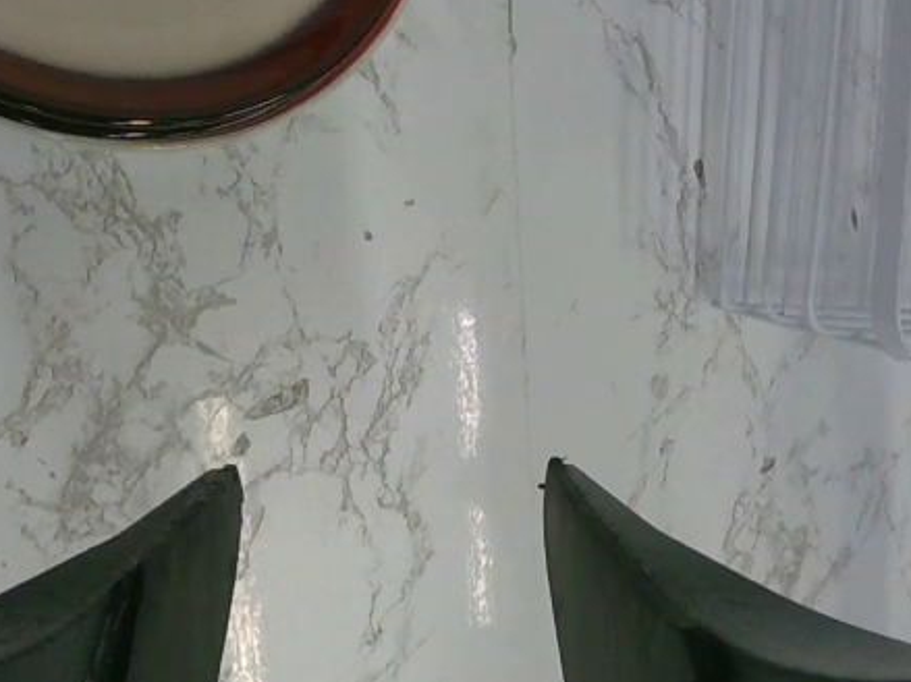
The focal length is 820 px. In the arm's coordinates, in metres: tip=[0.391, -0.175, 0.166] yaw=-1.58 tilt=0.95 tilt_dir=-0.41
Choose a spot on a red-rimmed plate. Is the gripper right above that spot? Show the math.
Red-rimmed plate: at (57, 96)
Going straight down, the gripper lands at: (185, 425)
Error right in the picture ≈ -0.046 m
Error up in the picture ≈ 0.092 m
Picture right, in the arm's axes = (cos(yaw), sin(yaw)) = (cos(-1.58), sin(-1.58)) = (-0.009, -1.000)
Picture up, in the arm's axes = (-sin(yaw), cos(yaw)) = (1.000, -0.009)
Move = error right × picture right + error up × picture up = -0.046 × (-0.009, -1.000) + 0.092 × (1.000, -0.009) = (0.092, 0.045) m
Target = tip + move = (0.391, -0.175) + (0.092, 0.045) = (0.483, -0.130) m
Distance to move = √(0.092² + 0.045²) = 0.102 m
Lined up (within 0.02 m)? 0.102 ≥ 0.02, so no
